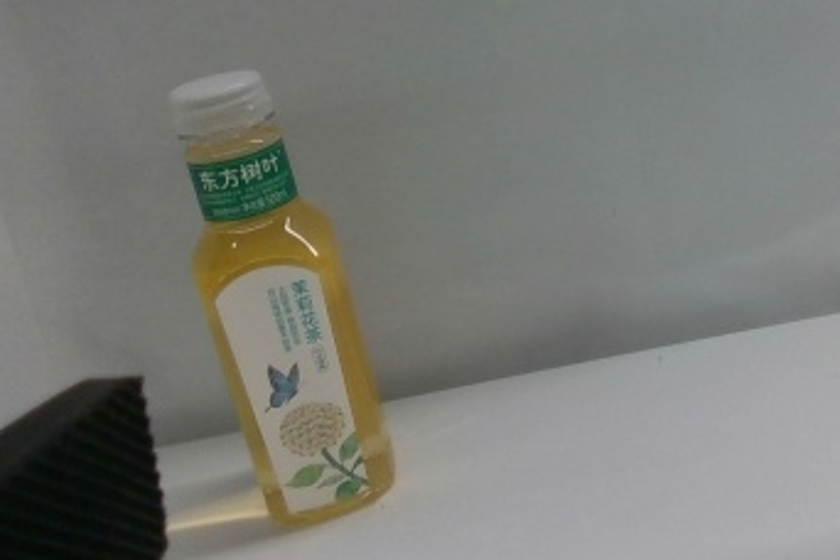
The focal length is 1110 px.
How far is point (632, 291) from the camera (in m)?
0.643
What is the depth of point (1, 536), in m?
0.092
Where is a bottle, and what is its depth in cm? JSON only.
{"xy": [268, 264], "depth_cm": 48.7}
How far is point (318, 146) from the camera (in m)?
0.600
